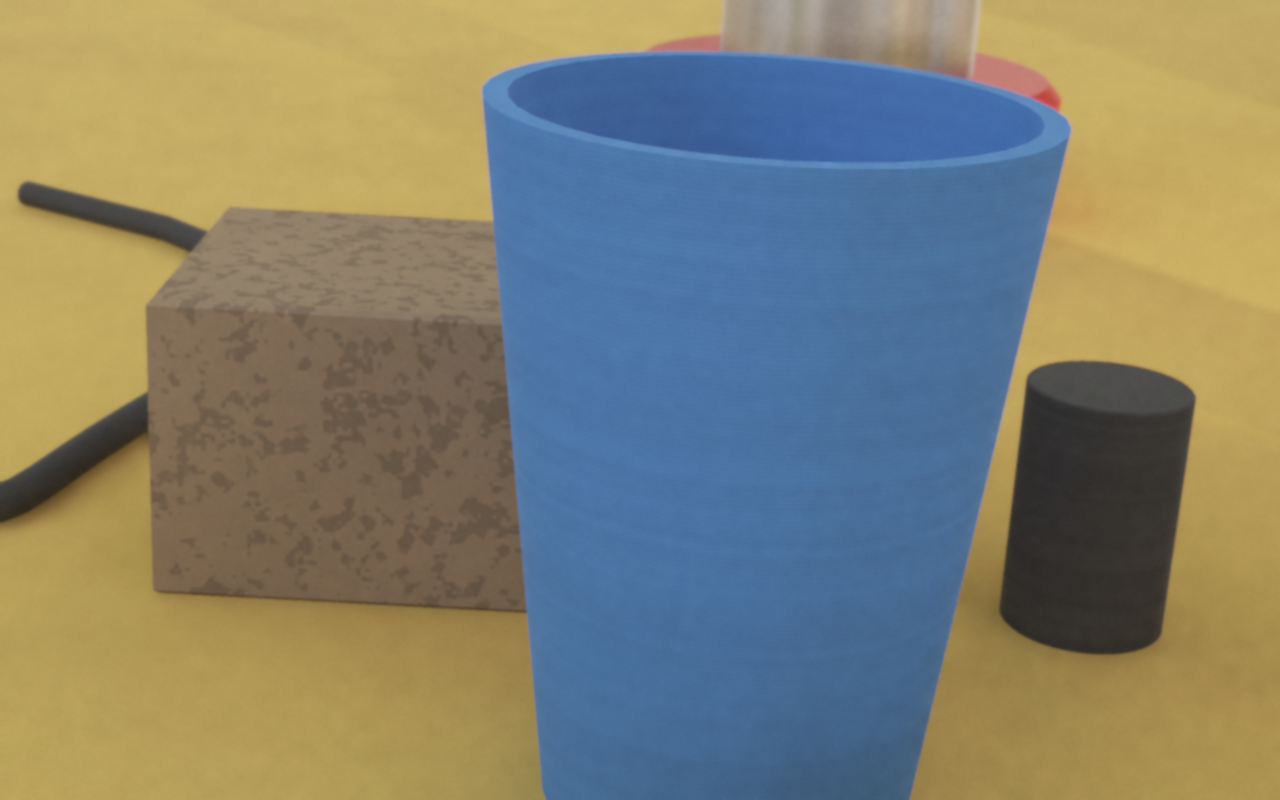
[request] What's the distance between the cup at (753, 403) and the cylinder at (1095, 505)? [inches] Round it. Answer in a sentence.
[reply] I get 4 inches.
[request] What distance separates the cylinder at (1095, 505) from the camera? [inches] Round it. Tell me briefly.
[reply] Roughly 12 inches from the viewpoint.
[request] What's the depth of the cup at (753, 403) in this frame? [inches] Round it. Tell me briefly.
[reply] Approximately 9 inches.
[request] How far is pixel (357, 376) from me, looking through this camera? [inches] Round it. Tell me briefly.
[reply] Around 12 inches.
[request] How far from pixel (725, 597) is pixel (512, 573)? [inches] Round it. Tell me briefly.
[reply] roughly 3 inches
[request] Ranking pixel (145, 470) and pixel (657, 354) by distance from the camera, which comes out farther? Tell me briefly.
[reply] Pixel (145, 470), by depth.
